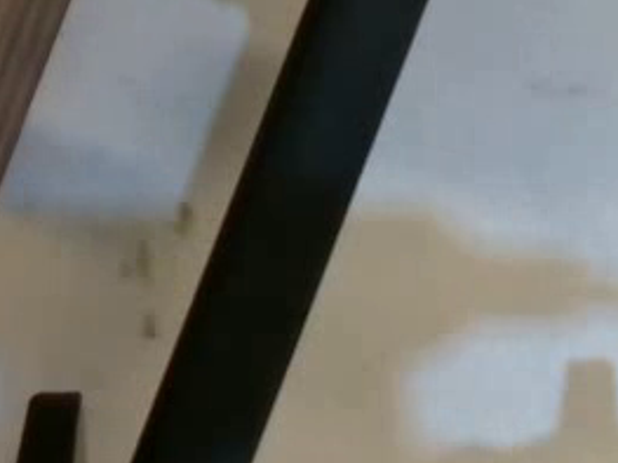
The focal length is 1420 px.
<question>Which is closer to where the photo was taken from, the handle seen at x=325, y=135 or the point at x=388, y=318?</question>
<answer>The handle seen at x=325, y=135.</answer>
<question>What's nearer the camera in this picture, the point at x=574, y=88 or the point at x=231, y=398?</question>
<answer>Closer: the point at x=231, y=398</answer>
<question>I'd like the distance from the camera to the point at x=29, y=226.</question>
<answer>25.7 cm or so.</answer>
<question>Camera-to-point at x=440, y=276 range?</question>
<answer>25.7 cm.</answer>
